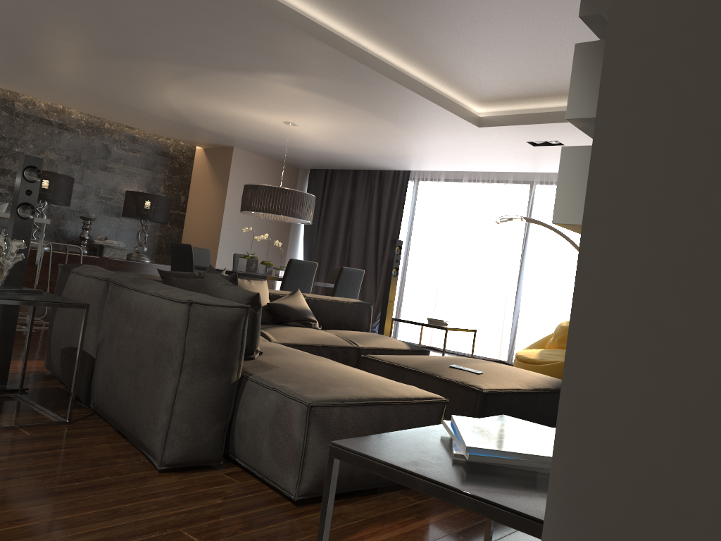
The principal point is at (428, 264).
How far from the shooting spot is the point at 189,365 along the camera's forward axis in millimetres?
2413

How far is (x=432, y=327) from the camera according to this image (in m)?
5.13

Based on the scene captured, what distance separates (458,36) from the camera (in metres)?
4.47

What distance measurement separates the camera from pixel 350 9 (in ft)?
14.0

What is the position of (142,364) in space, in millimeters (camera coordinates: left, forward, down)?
(1182, 2558, 414)

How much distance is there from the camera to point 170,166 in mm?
9196

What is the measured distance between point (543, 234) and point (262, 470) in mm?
6246

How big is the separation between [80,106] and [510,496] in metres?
8.38

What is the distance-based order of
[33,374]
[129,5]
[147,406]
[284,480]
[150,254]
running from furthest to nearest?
[150,254], [129,5], [33,374], [147,406], [284,480]

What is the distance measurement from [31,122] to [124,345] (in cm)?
650

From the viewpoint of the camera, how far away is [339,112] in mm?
6278

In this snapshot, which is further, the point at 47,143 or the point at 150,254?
the point at 150,254

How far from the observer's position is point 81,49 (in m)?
5.40

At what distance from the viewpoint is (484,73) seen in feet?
16.9

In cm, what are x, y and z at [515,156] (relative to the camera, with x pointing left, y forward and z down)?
(-99, 710, -124)

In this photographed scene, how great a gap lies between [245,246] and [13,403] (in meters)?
6.28

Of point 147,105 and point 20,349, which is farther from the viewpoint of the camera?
point 147,105

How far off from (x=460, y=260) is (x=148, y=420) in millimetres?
6570

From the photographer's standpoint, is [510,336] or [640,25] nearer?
[640,25]

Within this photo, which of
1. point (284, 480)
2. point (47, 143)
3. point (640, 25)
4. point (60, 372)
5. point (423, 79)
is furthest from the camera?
point (47, 143)

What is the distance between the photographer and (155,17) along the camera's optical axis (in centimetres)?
443

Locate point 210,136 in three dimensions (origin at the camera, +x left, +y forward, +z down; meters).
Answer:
(2.95, 8.41, -1.74)

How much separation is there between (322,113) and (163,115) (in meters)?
2.45
